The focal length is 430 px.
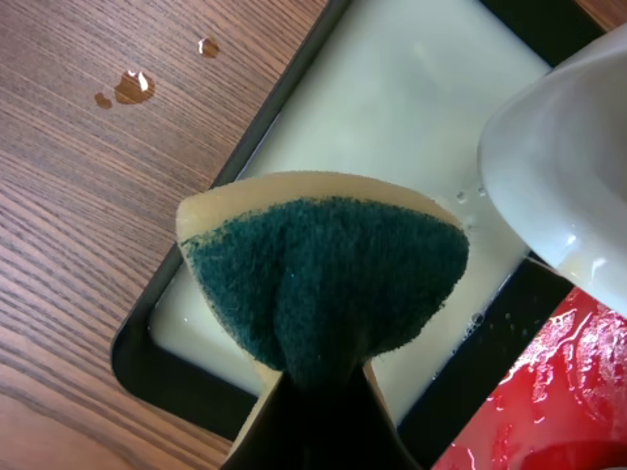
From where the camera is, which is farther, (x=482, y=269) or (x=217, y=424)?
(x=482, y=269)

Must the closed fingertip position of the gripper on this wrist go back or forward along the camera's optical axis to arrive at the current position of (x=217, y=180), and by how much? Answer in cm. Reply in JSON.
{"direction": "forward", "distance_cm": 12.2}

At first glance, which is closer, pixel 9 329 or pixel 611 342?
pixel 9 329

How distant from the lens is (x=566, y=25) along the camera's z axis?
0.200 metres

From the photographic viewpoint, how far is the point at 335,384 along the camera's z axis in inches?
3.07

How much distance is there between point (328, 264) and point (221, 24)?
183mm

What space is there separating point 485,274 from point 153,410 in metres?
0.216

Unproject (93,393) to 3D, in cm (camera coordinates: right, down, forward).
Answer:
(-12.8, 9.2, 24.9)

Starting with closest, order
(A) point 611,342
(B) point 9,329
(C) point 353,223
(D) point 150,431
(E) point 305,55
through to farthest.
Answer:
(C) point 353,223 → (E) point 305,55 → (B) point 9,329 → (D) point 150,431 → (A) point 611,342

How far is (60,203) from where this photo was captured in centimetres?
22.2

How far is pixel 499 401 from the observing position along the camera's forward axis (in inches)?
11.01

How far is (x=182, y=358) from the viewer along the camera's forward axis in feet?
0.794

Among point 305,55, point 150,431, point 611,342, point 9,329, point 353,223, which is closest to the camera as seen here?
point 353,223

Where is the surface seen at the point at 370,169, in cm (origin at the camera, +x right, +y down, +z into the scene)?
(3.1, -3.6, 23.3)

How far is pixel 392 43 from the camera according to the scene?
21.9cm

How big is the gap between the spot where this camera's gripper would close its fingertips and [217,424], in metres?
0.152

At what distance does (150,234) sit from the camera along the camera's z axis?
23.0 cm

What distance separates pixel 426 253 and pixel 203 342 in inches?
7.57

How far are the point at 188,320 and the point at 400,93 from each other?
170 mm

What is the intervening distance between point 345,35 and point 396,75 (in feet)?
0.109

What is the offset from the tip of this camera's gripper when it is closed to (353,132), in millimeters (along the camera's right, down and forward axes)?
(19, -89, 132)

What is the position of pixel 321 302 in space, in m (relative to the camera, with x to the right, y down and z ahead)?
(0.002, 0.012, 0.075)

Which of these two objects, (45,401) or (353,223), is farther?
(45,401)

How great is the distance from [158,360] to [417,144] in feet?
0.604

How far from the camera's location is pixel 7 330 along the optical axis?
0.770ft

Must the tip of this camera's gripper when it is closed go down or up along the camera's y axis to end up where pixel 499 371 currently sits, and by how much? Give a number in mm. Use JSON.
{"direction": "down", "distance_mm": 42}

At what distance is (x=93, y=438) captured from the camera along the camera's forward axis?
0.837 feet
